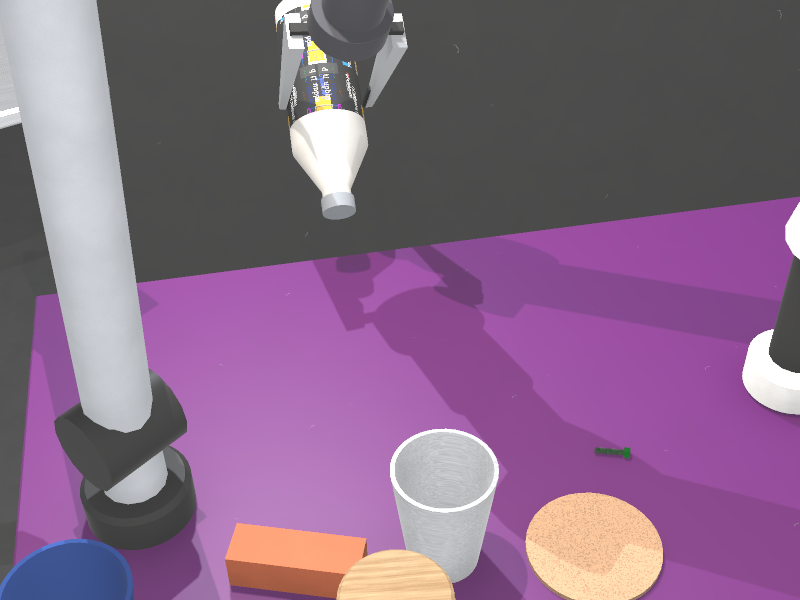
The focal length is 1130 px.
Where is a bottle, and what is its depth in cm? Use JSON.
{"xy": [325, 119], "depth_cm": 100.0}
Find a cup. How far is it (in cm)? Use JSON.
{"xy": [445, 484], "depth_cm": 80.3}
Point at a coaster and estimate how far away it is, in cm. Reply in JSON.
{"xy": [594, 548], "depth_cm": 80.9}
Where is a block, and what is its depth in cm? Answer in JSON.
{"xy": [291, 559], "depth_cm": 77.4}
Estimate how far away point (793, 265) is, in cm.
85.1
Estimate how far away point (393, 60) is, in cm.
95.6
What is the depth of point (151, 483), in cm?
80.3
